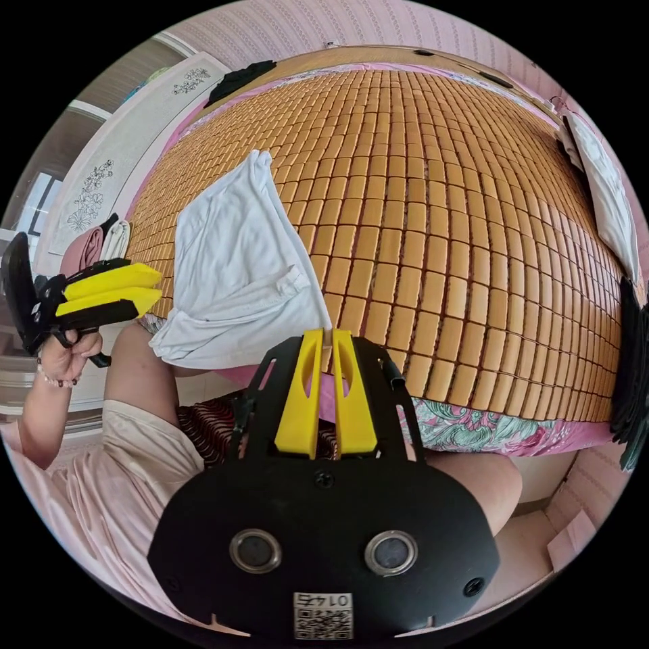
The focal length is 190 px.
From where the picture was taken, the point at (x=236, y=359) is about 0.22 metres away.
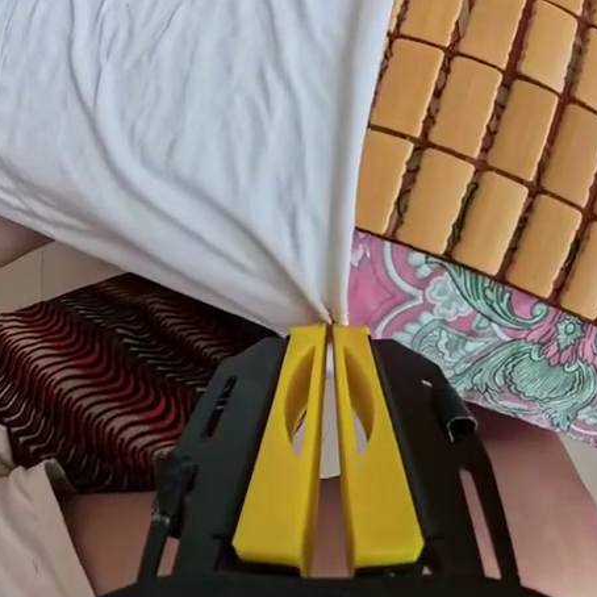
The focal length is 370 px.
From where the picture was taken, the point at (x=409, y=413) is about 0.08 metres away.
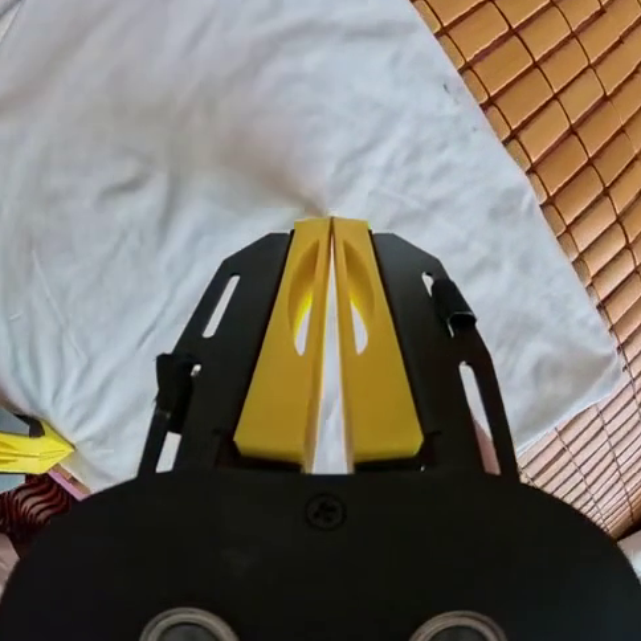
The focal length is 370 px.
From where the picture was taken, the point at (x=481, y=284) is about 0.21 metres away.
